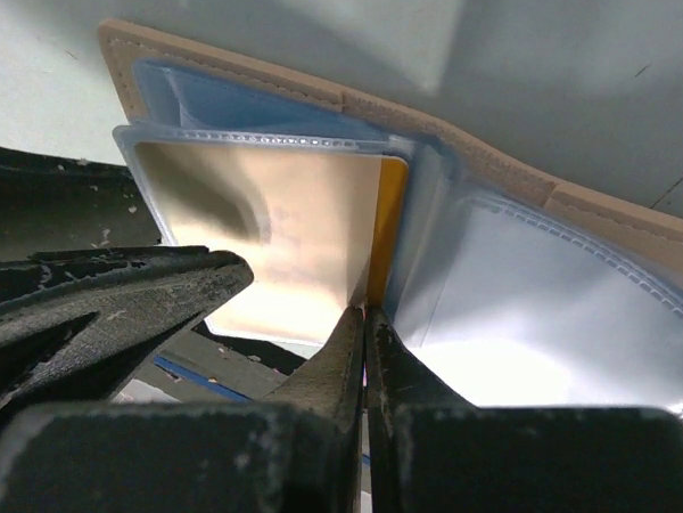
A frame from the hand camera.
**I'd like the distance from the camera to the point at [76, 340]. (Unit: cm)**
9.6 cm.

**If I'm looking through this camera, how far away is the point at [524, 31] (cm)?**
7.4 cm.

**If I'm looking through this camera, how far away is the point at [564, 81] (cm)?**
7.7 cm.

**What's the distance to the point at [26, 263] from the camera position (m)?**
0.087 m.

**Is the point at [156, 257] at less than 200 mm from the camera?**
Yes.

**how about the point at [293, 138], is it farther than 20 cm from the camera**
No.

